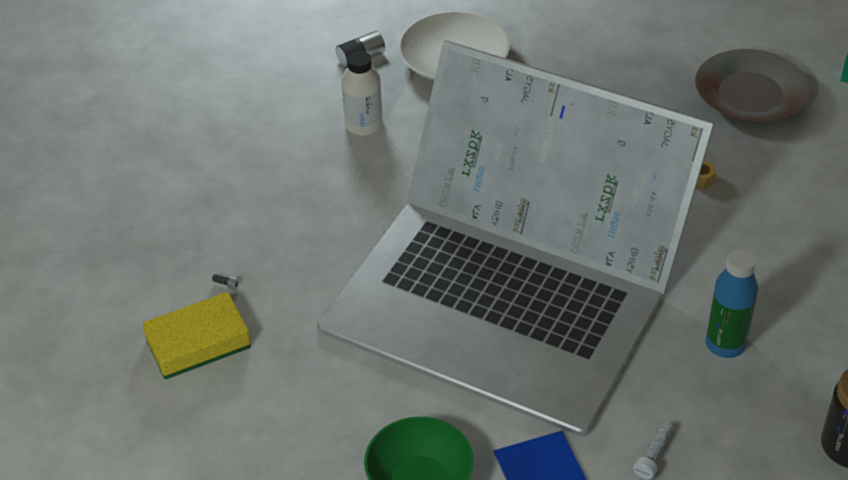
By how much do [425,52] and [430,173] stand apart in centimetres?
29.7

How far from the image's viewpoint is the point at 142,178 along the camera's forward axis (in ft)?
6.12

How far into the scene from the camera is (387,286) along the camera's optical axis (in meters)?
1.71

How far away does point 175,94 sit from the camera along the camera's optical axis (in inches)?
77.97

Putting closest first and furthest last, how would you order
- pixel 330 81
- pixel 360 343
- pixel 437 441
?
pixel 437 441
pixel 360 343
pixel 330 81

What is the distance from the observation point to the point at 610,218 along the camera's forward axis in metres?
1.70

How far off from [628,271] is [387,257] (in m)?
0.28

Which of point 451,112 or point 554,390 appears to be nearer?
point 554,390

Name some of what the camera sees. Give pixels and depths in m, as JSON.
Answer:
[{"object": "battery", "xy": [361, 43], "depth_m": 1.997}, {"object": "plate", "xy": [752, 85], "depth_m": 1.959}]

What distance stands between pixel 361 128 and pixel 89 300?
42.1 cm

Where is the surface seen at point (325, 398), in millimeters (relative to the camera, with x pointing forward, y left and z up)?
(1612, 108, -174)

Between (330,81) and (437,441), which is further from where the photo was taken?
(330,81)

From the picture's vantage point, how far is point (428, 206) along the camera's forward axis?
1796 millimetres

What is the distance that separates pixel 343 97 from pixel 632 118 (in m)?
0.41

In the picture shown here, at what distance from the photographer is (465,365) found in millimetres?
1624

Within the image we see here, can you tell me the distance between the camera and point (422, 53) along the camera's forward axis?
6.626 ft

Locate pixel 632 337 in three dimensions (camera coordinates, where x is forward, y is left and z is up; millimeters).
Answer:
(1647, -234, -110)

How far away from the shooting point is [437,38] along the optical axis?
80.26 inches
